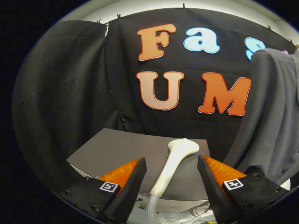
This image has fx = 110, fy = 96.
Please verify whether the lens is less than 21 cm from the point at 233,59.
nope
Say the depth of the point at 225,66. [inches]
Depth: 20.7 in.
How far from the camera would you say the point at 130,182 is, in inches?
Approximately 3.2 in.
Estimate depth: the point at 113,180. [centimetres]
Close to 8.1 cm.
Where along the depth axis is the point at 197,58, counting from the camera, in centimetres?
Its depth is about 58.5 cm.
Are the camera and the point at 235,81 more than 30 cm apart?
yep
